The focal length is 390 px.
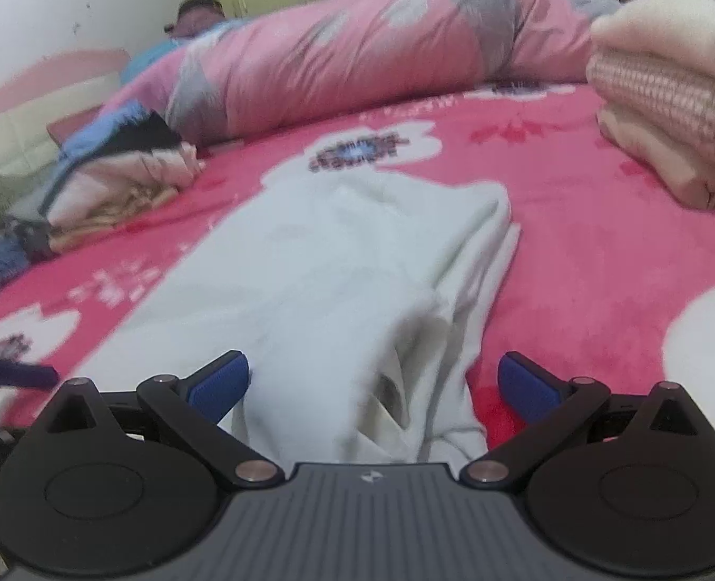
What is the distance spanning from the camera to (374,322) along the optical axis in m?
0.12

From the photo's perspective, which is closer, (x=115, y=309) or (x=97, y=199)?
(x=115, y=309)

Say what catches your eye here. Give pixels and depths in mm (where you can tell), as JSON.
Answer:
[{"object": "white garment", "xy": [343, 274]}, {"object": "person", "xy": [195, 16], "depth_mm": 1188}]

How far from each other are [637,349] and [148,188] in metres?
0.67

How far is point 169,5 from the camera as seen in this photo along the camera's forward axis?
5.635 ft

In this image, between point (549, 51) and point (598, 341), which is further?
point (549, 51)

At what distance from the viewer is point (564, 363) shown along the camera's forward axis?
0.491 feet

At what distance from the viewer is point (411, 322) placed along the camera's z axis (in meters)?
0.13

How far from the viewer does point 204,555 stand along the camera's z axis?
40 millimetres

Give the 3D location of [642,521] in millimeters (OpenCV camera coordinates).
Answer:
(40, 35, 38)

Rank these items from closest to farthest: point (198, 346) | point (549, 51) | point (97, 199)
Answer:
1. point (198, 346)
2. point (97, 199)
3. point (549, 51)

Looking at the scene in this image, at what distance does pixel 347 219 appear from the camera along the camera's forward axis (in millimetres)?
274

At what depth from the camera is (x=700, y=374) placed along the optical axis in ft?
0.38

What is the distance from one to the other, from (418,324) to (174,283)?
0.19 metres

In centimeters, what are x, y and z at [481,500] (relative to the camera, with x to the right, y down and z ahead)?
(1.8, 3.2, 5.1)

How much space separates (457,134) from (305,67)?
350 mm

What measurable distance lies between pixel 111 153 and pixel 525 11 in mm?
820

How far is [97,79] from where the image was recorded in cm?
136.7
